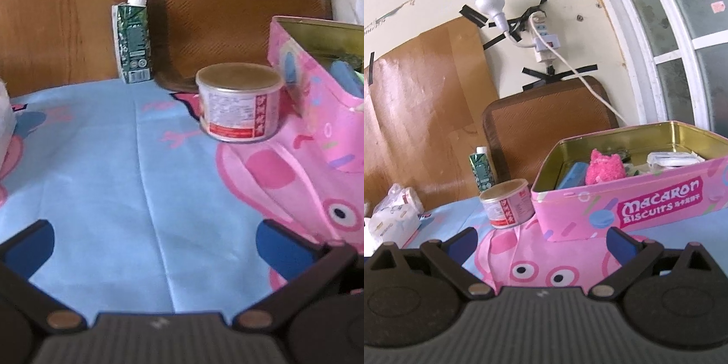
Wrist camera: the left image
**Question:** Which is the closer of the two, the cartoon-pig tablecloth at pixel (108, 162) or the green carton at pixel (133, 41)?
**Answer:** The cartoon-pig tablecloth

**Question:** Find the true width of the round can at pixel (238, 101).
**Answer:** 7.4 cm

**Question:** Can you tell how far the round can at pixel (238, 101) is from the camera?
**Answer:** 27.0 cm

